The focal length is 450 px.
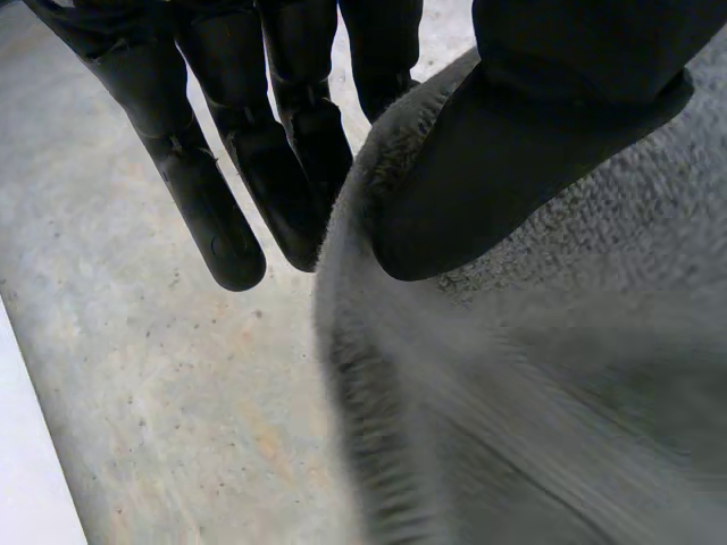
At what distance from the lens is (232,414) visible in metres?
0.543

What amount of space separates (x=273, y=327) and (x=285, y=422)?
12.3 centimetres

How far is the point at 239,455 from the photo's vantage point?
1.713 ft

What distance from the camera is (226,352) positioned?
0.582 metres

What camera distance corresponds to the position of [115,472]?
0.544 metres

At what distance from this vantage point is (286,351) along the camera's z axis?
1.866 ft

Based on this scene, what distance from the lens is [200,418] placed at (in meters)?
0.550

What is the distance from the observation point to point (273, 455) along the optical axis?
1.696 feet

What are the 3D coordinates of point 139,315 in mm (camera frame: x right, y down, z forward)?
(-320, 55, 630)

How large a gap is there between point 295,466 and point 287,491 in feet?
0.089

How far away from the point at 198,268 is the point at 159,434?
0.748 ft

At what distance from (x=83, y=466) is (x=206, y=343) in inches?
8.29

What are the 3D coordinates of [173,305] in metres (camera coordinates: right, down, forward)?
(-0.269, 0.042, 0.625)

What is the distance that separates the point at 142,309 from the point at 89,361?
0.098 m

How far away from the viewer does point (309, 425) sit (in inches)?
20.70

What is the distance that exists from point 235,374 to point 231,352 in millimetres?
30

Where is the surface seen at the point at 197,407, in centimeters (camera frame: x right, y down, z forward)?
(-21.0, 16.4, 55.7)

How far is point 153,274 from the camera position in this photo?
0.654m
